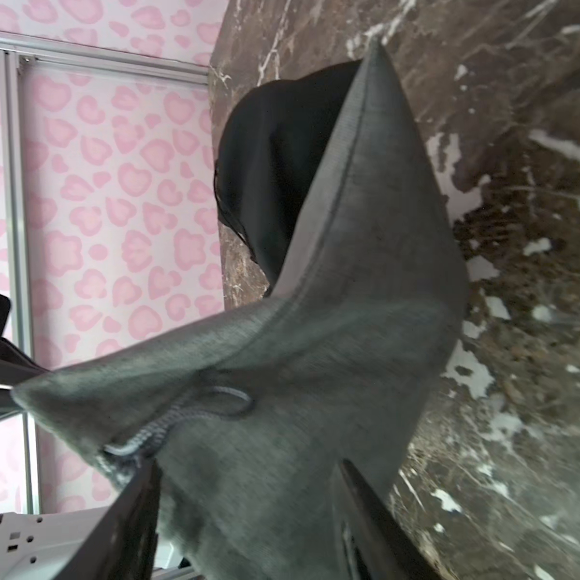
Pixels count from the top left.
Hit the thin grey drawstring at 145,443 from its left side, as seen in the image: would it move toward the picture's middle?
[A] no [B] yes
B
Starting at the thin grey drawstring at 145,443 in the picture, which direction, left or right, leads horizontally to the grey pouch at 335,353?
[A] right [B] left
A
